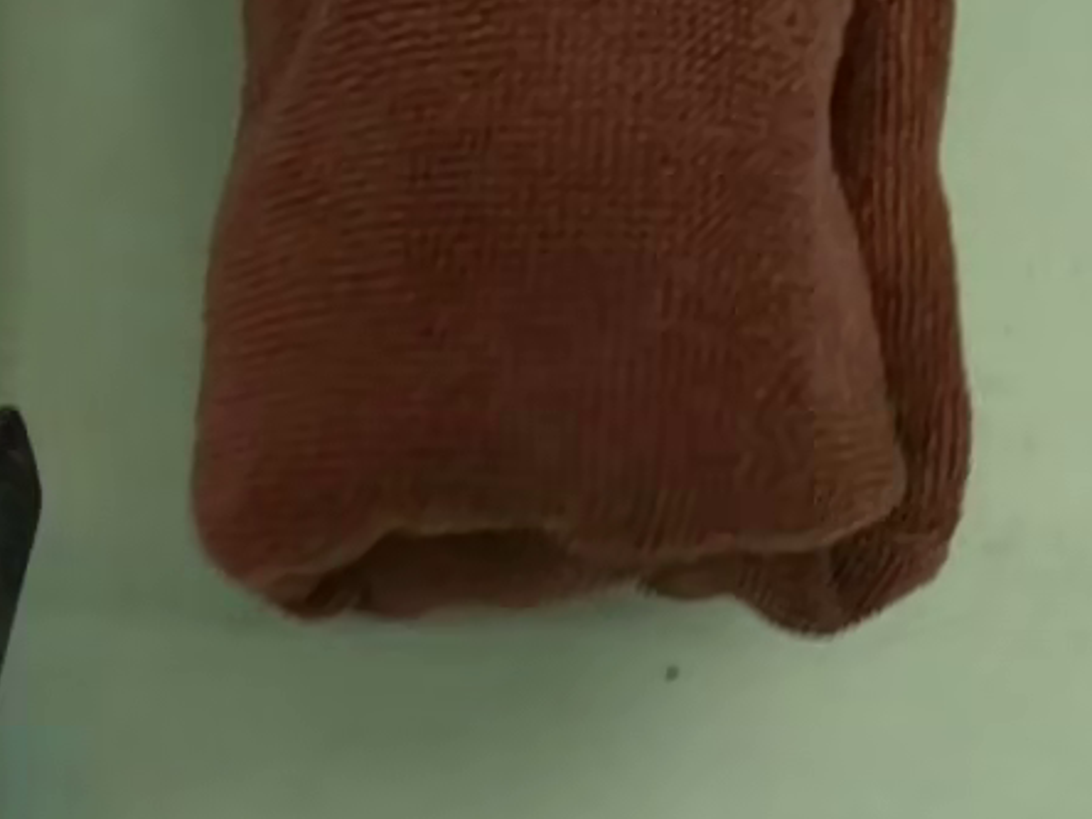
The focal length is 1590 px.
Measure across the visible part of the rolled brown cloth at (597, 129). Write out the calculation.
True size ≈ 7.0 cm
Opposite edges: (239, 129), (940, 129)
Apparent size = 940 - 239 = 701 px
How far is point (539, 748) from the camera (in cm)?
19.7
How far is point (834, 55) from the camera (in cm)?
14.5
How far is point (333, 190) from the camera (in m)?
0.134
